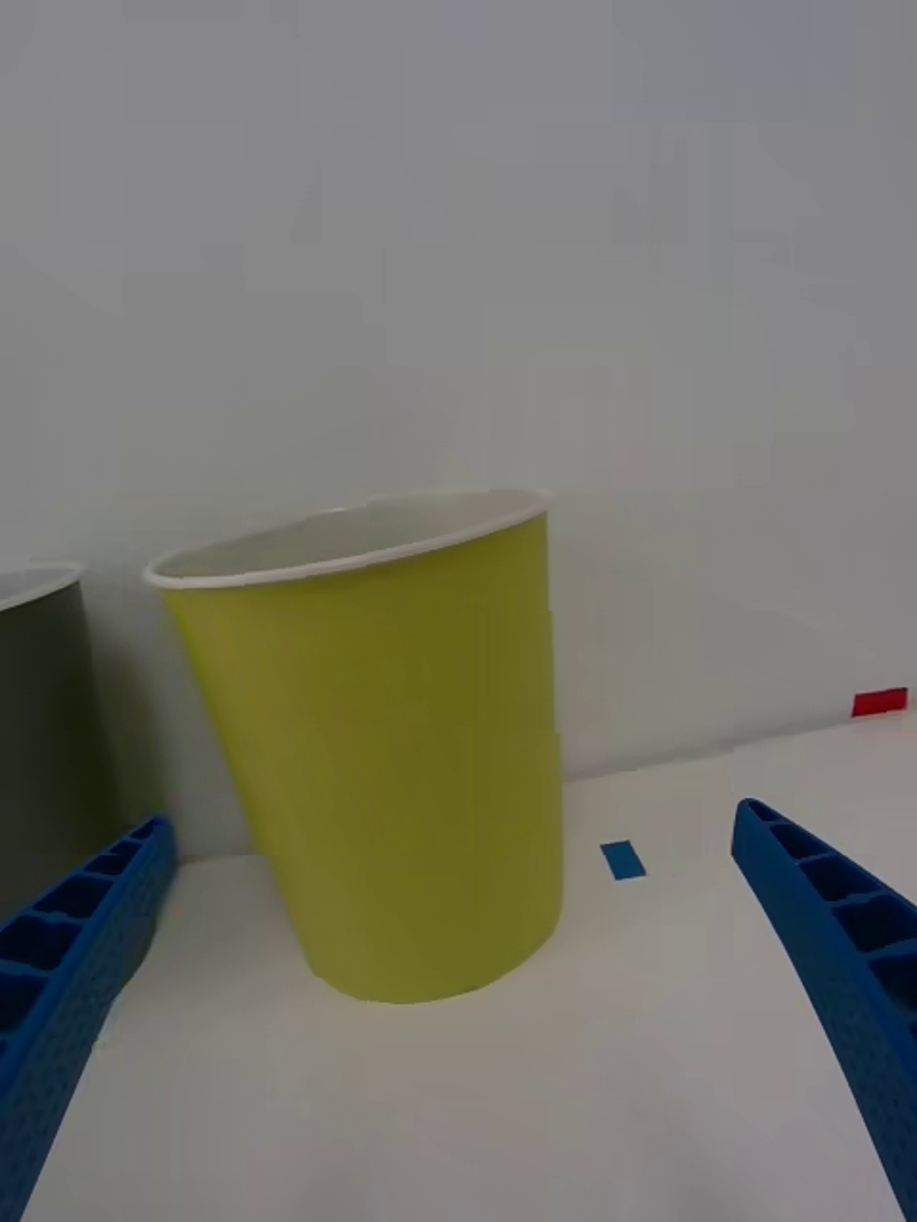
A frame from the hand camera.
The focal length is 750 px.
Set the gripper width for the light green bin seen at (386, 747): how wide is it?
approximately 163 millimetres
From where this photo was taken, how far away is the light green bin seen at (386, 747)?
approximately 328 millimetres
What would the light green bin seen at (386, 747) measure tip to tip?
approximately 292 millimetres
